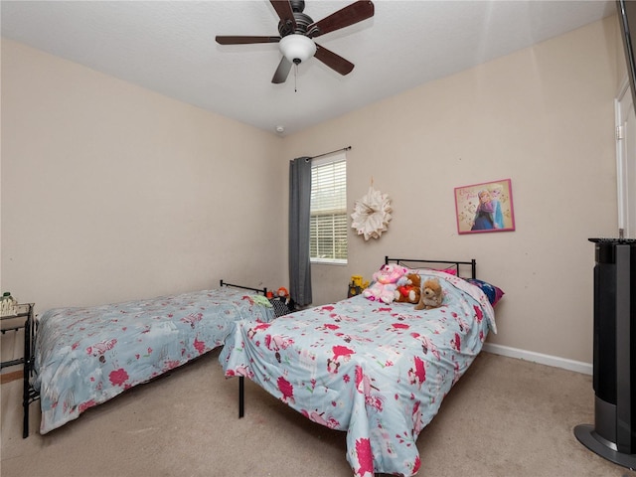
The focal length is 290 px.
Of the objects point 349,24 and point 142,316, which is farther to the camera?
point 142,316

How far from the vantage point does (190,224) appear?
350 cm

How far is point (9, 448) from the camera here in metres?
1.57

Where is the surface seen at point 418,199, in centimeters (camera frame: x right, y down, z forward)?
(112, -43, 321)

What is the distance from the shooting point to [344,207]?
3934 mm

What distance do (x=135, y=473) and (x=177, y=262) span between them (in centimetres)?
227

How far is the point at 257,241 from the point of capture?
4234 millimetres

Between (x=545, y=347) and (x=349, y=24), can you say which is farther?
(x=545, y=347)

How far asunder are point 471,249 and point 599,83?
159 cm

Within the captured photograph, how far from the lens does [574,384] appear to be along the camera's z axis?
7.13ft

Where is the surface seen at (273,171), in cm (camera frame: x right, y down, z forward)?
(-69, -104, 450)

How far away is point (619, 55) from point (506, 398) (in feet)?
8.71

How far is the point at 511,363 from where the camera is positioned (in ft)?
8.37

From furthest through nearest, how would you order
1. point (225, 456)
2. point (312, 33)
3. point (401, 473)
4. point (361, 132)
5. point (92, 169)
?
1. point (361, 132)
2. point (92, 169)
3. point (312, 33)
4. point (225, 456)
5. point (401, 473)

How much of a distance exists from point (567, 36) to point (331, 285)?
11.2 ft

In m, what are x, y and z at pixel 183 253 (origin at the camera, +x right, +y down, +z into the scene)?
(-1.59, 0.18, 3.43)

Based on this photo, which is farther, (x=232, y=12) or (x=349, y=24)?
(x=232, y=12)

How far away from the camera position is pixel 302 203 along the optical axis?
419 centimetres

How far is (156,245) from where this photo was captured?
10.5 feet

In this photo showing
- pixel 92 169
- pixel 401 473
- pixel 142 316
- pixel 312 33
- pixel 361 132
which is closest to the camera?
pixel 401 473

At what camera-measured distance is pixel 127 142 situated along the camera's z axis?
9.89 ft

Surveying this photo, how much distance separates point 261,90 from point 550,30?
2.65m

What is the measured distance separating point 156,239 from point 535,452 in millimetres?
3555
